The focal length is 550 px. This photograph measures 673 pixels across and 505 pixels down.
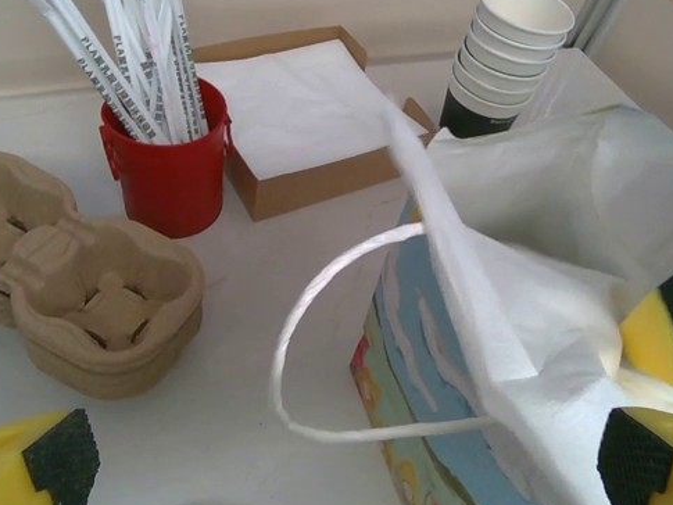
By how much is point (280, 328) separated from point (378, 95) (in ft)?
0.99

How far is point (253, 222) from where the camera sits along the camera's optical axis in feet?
1.72

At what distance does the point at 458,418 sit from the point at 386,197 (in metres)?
0.35

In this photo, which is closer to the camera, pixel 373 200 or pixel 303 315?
pixel 303 315

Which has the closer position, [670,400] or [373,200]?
[670,400]

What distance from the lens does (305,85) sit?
60.1 cm

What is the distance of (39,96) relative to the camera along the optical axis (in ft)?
1.92

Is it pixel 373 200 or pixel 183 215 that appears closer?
pixel 183 215

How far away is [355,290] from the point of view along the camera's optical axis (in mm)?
497

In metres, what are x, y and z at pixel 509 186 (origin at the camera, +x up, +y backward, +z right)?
(0.038, -0.315, 0.100)

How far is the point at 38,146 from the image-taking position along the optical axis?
0.54 meters

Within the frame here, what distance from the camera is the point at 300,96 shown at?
58.8 centimetres

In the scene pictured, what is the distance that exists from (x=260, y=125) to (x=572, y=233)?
329 mm

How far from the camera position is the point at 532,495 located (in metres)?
0.22

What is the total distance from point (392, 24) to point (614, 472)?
2.351ft

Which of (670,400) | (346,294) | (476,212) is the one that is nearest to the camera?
(670,400)

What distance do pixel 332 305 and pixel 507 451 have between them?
27.1 centimetres

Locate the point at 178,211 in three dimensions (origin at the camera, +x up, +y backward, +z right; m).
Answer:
(0.036, -0.474, -0.138)

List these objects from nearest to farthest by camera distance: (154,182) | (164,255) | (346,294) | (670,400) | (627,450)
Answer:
(627,450) → (670,400) → (164,255) → (154,182) → (346,294)

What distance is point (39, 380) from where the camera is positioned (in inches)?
15.86

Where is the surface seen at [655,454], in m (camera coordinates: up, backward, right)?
(-0.029, -0.079, 0.046)

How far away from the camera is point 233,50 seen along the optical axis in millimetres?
615

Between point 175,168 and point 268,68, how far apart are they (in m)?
0.23
